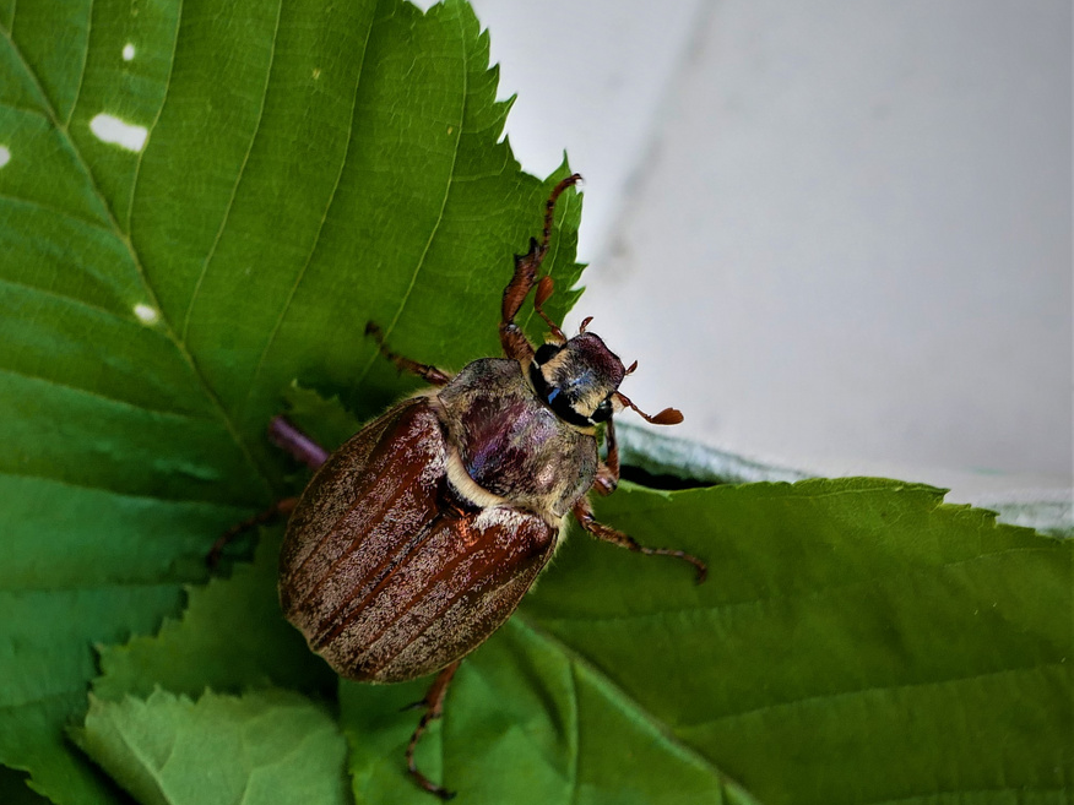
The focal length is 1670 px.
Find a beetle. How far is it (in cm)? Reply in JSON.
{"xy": [451, 498], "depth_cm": 11.0}
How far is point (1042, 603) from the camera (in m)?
0.096
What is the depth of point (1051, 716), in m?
0.096
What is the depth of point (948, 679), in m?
0.098
